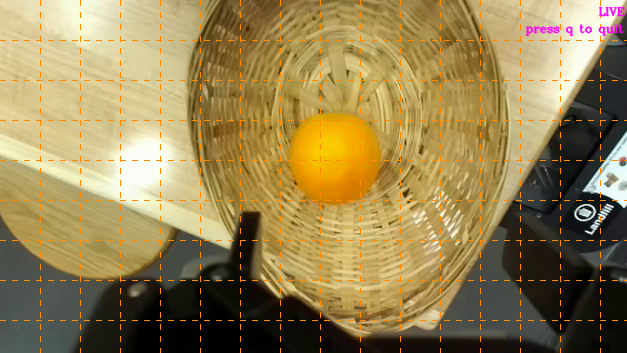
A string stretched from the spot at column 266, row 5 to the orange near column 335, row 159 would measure 9.7 centimeters.
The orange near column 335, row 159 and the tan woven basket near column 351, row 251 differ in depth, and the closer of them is the orange.
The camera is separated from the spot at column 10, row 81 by 31.9 centimeters.
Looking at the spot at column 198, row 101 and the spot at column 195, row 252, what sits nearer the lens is the spot at column 198, row 101.
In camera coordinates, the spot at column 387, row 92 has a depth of 28.7 centimeters.
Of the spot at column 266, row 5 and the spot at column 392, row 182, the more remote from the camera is the spot at column 392, row 182.
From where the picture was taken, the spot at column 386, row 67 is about 28.0 centimeters away.
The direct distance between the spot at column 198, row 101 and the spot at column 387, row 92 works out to 11.8 centimeters.
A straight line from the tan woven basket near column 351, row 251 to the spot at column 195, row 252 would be 126.2 centimeters long.
